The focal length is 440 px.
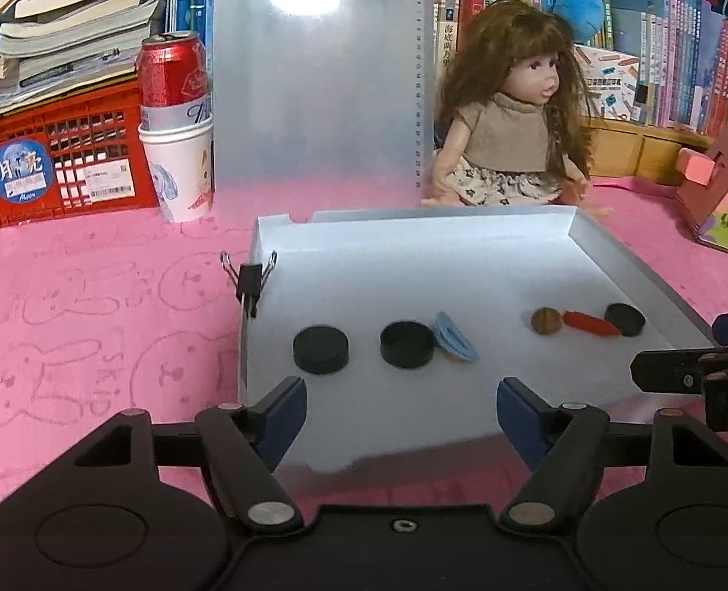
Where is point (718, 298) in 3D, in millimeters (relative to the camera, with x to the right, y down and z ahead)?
(342, 7, 331)

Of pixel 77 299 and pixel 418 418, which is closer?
pixel 418 418

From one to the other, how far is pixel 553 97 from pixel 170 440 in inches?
18.55

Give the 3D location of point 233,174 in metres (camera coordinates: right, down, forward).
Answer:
(-0.130, -0.117, 0.415)

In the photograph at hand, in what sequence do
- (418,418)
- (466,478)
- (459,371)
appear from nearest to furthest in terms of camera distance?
(466,478) < (418,418) < (459,371)

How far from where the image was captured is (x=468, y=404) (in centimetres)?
24.2

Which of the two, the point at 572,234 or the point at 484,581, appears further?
the point at 572,234

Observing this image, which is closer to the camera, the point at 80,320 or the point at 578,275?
the point at 80,320

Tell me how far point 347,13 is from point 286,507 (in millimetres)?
446

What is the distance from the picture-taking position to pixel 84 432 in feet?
0.70

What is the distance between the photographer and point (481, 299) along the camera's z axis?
1.044 feet

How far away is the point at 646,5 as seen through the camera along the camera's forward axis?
17.59 inches

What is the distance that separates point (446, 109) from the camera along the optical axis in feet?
1.44

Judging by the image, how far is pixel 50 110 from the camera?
1.182ft

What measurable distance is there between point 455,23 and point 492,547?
0.52 m

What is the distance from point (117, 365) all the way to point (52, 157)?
31.2 cm

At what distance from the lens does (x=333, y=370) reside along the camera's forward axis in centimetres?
25.9

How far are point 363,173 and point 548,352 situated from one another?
0.26 metres

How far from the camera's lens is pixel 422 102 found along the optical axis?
0.42 metres

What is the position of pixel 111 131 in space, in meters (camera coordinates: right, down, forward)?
(-0.277, -0.171, 0.401)

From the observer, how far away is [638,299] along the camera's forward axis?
0.31 meters

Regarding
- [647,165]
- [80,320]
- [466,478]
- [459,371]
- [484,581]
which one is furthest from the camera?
[647,165]

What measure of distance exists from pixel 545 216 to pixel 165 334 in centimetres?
34.1
